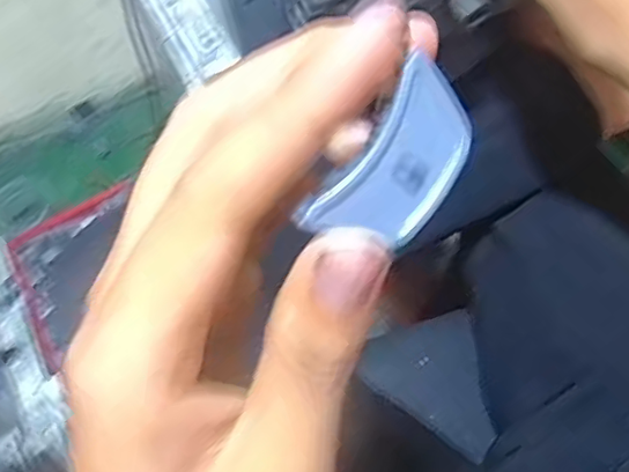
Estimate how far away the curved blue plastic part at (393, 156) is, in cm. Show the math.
Edges: (430, 59), (304, 231)
Real span ≈ 4.1 cm
Span in pixels = √((430 - 304)² + (231 - 59)²) = 213 px
Focal length ≈ 650 px
Depth = focal length × real span / span in pixels = 650 × 4.1 / 213 = 12.5 cm
